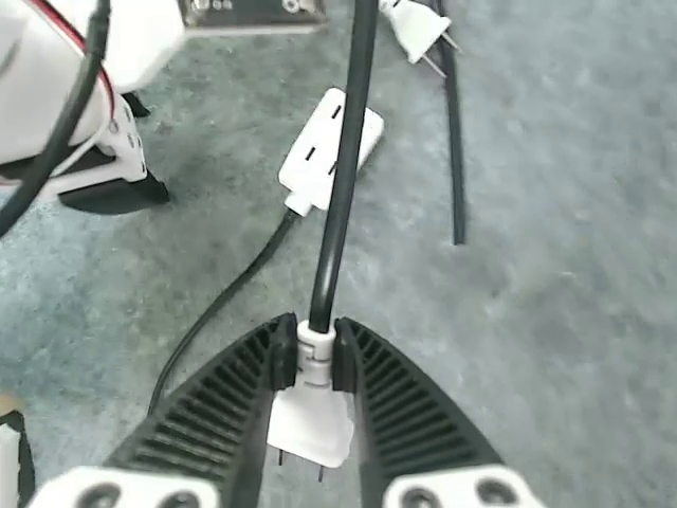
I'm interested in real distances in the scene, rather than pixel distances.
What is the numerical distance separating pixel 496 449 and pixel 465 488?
7.47 inches

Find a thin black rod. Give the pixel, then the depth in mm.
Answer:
(455, 139), 233 mm

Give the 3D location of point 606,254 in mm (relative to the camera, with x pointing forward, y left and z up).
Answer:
(236, -133, -3)

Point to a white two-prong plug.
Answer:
[309, 414]

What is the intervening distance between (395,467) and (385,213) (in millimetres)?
164

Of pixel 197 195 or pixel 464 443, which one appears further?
pixel 197 195

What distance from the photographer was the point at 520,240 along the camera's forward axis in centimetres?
23.6

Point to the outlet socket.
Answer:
(330, 148)

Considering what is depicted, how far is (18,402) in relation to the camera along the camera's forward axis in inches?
9.46

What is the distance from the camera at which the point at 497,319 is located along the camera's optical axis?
0.238 m

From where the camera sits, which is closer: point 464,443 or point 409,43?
point 464,443

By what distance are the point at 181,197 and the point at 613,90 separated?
8.51 inches

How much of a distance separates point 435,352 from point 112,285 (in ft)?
0.535

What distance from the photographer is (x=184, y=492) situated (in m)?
0.072

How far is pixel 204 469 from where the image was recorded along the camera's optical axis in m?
0.080

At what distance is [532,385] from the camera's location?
23.9cm

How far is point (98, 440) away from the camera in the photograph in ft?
0.794

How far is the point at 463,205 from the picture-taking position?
0.235 meters

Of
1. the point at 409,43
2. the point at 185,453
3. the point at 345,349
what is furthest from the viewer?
the point at 409,43

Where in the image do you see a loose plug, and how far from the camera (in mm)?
[418,25], 218 mm

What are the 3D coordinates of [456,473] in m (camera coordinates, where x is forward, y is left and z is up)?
(0.076, -0.019, -0.035)
